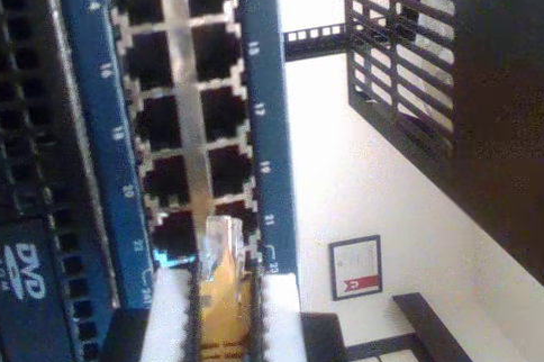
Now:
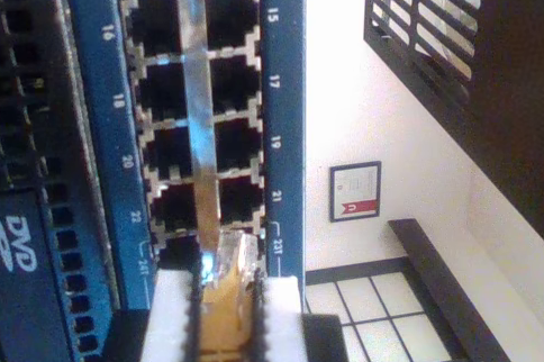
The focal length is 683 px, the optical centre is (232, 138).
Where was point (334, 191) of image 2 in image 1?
[335, 268]
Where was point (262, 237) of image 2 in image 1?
[259, 261]
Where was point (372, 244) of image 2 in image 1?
[378, 322]
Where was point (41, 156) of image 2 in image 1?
[47, 187]
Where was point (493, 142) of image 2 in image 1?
[480, 189]
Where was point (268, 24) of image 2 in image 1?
[250, 56]
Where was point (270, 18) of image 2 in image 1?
[251, 51]
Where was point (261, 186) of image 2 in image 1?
[254, 210]
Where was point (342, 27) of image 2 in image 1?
[330, 104]
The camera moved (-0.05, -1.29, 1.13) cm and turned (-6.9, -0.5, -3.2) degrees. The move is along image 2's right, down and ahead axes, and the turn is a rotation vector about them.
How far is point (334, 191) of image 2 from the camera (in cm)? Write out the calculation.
Match in image 1: (335, 268)
Lens distortion: small
With the camera's turn undone = (335, 268) rotated by (6.9, 0.5, 3.2) degrees = (334, 190)
Parallax in y = 190 - 191 = -1 px, too small to triangulate
Depth by eye ≈ 521.6 cm
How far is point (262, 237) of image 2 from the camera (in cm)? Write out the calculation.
Match in image 1: (259, 261)
Lens distortion: small
With the camera's turn undone = (259, 261) rotated by (6.9, 0.5, 3.2) degrees = (260, 179)
Parallax in y = 179 - 237 = -58 px
Pixels from centre = 179 - 138 = 41 px
Depth = (focal length * move down - pixels from centre * move ahead) / parallax = (683 * (-1.29) - 41 * 1.13) / (-58) = (-881.07 - 46.33) / (-58) = -927.4 / (-58) = 16.0 cm
